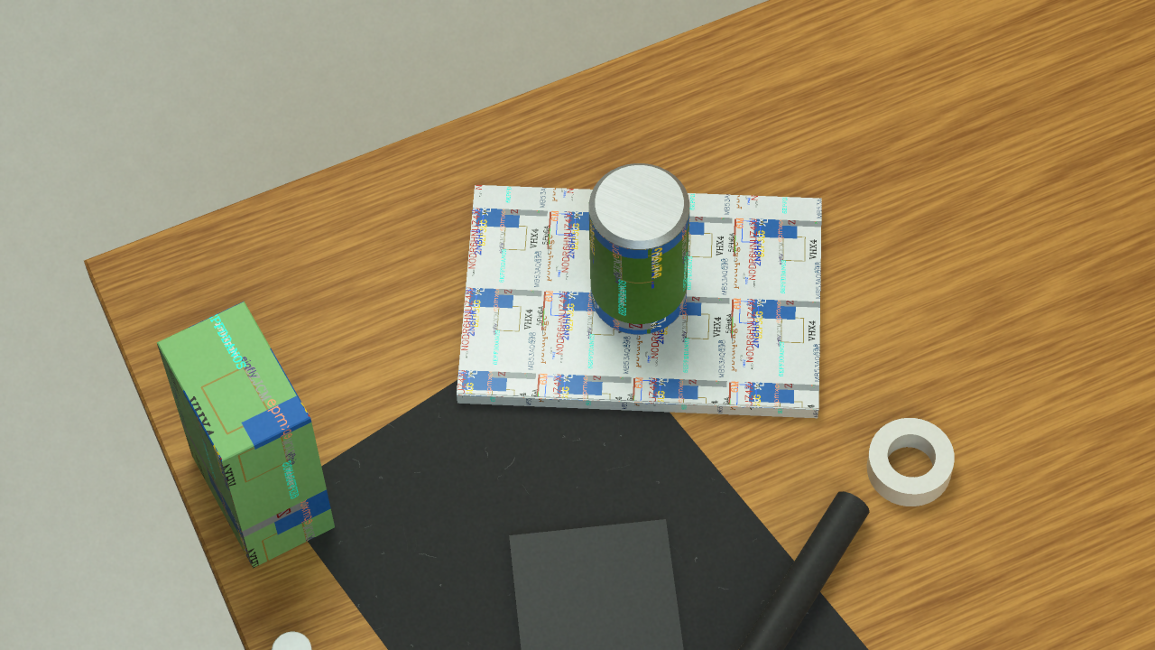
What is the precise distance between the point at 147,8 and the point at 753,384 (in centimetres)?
130.0

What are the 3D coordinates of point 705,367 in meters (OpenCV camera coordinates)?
(0.087, 0.029, 1.846)

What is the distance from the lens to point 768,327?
6.106ft

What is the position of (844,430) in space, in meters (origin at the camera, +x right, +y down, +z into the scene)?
(0.180, 0.071, 1.837)

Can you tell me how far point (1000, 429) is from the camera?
1835 mm

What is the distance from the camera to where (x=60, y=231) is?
9.189ft

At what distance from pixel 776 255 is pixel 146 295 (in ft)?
1.444

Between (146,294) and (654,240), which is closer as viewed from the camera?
(654,240)

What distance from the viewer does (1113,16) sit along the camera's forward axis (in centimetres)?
200.0

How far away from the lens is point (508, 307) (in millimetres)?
1872

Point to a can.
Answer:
(639, 248)

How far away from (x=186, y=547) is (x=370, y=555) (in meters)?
0.864

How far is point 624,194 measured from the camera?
1772 mm

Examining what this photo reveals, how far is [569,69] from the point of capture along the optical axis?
289.0cm

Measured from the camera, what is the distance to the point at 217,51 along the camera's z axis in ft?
9.540

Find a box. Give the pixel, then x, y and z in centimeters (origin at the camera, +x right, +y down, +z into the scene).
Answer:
[248, 433], at (-20.1, 6.7, 166.3)

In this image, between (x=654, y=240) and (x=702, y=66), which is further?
(x=702, y=66)

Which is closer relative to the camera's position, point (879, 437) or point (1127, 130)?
point (879, 437)

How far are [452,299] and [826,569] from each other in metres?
0.331
